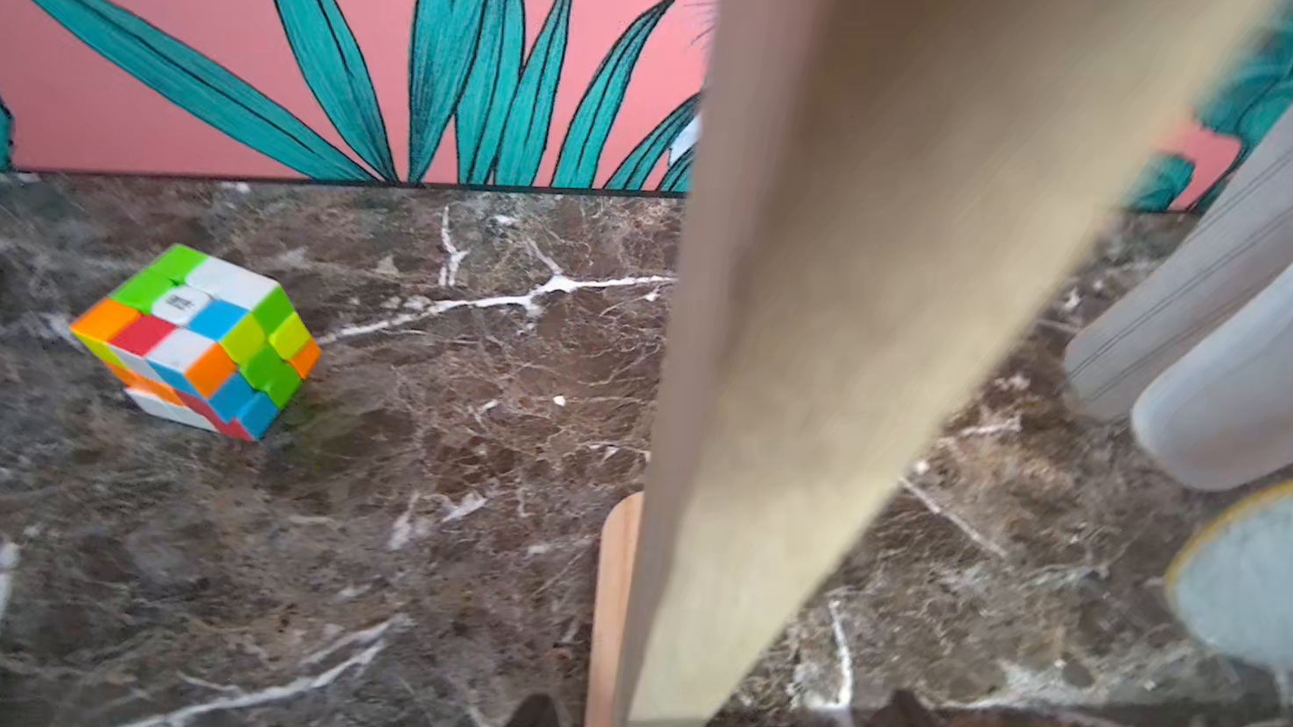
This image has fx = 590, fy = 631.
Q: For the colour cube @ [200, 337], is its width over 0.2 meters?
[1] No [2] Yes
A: 1
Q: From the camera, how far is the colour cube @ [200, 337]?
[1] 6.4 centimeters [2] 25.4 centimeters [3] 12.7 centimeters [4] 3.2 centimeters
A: 2
